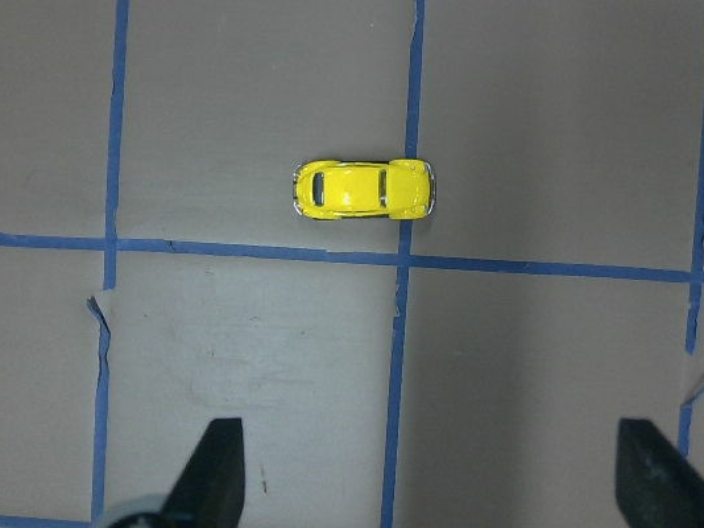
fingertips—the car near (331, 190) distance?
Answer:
32.2 cm
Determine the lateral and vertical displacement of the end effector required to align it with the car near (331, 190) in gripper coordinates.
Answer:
left 4.8 cm, up 4.2 cm
